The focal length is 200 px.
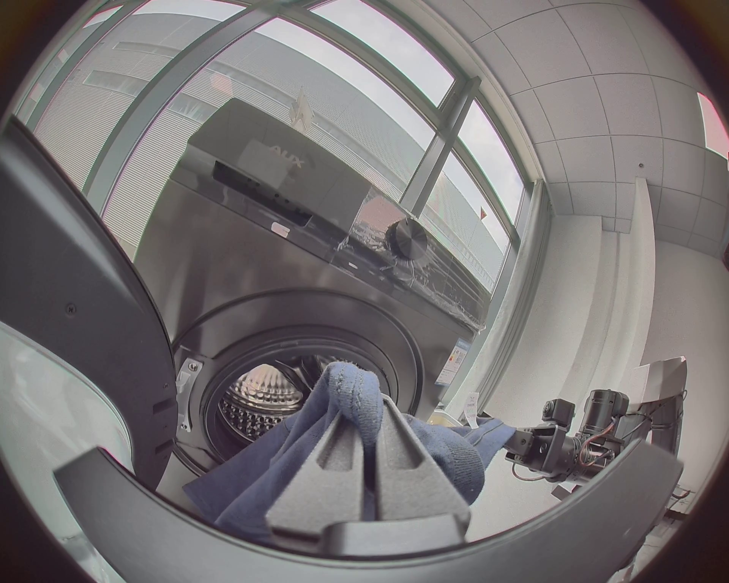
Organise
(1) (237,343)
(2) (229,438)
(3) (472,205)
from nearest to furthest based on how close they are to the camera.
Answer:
(1) (237,343), (2) (229,438), (3) (472,205)

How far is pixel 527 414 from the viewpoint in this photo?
1447 millimetres

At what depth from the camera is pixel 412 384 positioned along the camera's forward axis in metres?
0.355

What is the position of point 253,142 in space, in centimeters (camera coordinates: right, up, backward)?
(-11.9, 16.0, -16.2)

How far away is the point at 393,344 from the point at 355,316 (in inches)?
3.44

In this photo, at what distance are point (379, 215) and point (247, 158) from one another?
0.169m

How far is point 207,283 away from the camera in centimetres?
17.9

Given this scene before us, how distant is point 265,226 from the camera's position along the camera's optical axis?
193 millimetres

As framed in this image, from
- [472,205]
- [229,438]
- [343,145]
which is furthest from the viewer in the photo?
[472,205]

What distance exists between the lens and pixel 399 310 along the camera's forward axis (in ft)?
0.963

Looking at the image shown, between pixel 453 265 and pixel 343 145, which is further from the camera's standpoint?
pixel 343 145

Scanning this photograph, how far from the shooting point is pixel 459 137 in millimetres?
1150

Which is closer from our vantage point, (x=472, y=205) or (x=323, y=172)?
(x=323, y=172)

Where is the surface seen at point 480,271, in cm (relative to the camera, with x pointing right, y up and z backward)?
(110.1, 18.7, -170.0)

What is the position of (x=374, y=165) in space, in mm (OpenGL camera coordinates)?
(57, 755, -1058)

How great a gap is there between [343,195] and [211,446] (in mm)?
416

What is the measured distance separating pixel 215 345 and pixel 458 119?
1.779 metres

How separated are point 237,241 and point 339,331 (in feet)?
0.558

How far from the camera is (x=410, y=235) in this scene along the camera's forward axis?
25.8 cm

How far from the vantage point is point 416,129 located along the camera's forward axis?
1.104 meters

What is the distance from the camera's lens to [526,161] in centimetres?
157.5

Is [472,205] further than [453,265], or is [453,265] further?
[472,205]

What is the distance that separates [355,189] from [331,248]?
0.079m
